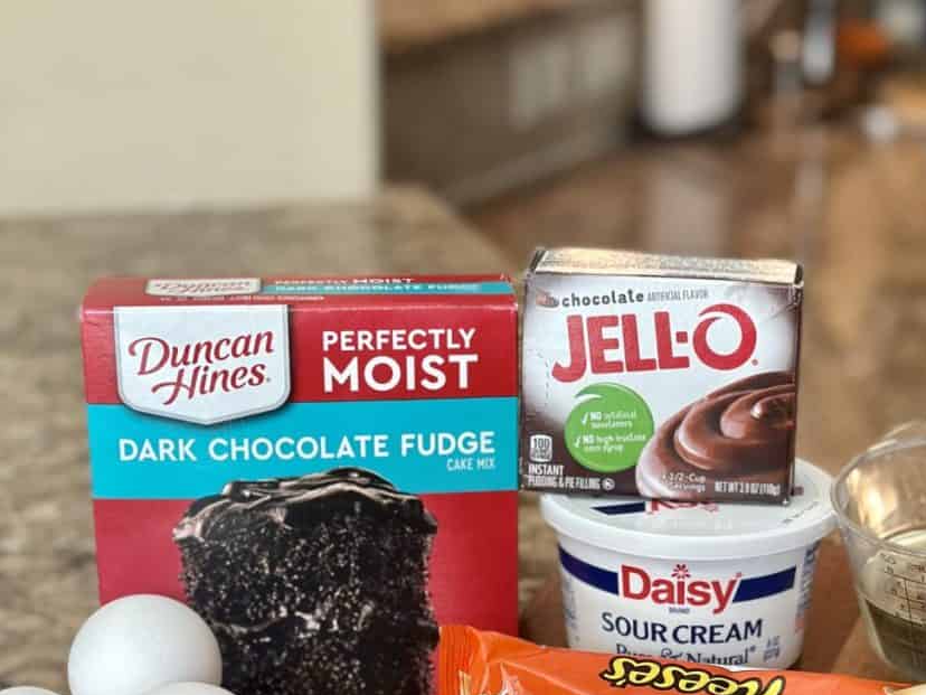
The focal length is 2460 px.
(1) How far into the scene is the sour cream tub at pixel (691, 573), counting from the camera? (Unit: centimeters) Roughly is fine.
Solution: 79
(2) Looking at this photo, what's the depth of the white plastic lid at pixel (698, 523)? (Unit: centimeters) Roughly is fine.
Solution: 80
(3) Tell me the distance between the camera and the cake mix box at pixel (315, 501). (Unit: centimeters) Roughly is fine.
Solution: 79
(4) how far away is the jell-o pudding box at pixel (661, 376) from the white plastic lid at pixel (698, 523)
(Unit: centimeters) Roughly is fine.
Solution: 5
